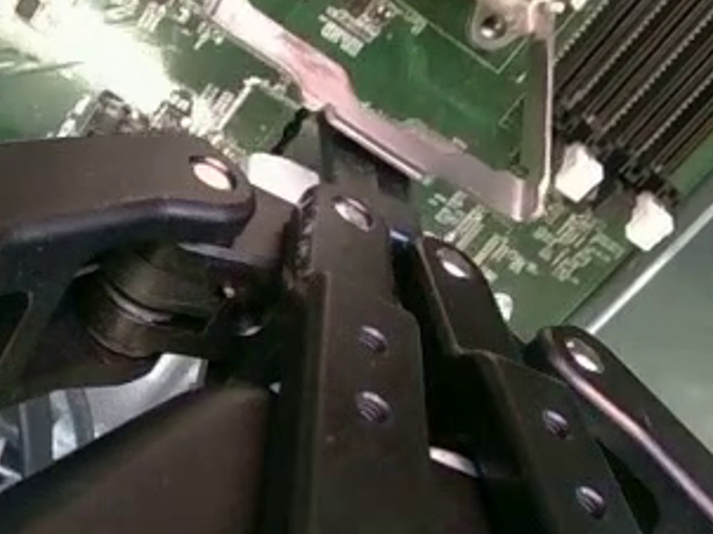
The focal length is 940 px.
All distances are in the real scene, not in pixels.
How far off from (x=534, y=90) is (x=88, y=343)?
124 mm

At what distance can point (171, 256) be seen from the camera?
4.34 inches

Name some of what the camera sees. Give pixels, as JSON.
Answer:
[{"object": "flat silver strip", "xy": [265, 36]}]

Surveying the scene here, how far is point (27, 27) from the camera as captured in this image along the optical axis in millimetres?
185

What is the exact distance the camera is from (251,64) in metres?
0.193

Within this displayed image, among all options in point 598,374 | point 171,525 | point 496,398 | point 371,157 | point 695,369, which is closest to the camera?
point 171,525

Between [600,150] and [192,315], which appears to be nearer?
[192,315]

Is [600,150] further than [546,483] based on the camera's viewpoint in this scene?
Yes

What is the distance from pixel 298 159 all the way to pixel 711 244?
0.104 m

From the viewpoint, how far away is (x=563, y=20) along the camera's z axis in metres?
0.194

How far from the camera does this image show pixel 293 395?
0.083 m

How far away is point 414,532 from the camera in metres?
0.073

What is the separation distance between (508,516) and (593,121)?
13.2 cm

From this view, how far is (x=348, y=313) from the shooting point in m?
0.097

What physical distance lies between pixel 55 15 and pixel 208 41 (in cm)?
3.2

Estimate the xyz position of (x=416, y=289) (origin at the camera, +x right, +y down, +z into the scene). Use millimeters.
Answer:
(8, 3, 127)

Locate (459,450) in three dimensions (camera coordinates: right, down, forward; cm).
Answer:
(1.1, 1.9, 10.0)

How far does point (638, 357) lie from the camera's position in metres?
0.211
